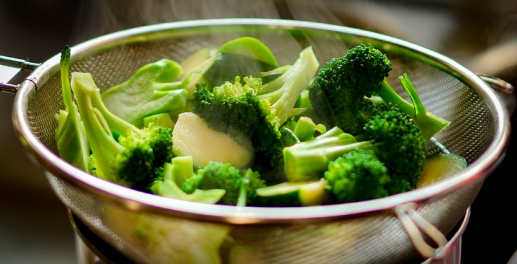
the metal rim at pixel (x=261, y=213) or the yellow-green vegetable piece at pixel (x=206, y=143) farther away: the yellow-green vegetable piece
the strainer side loop at pixel (x=423, y=226) or the broccoli stem at pixel (x=96, y=125) farther away: the broccoli stem
pixel (x=461, y=114) or the broccoli at pixel (x=374, y=138) farther away: pixel (x=461, y=114)
depth reading for pixel (x=236, y=130): 29 cm
range to pixel (x=341, y=76): 30 cm
camera-to-pixel (x=389, y=178) distance: 27 cm
the broccoli stem at pixel (x=96, y=125) / the broccoli at pixel (x=374, y=138) distance: 12 cm
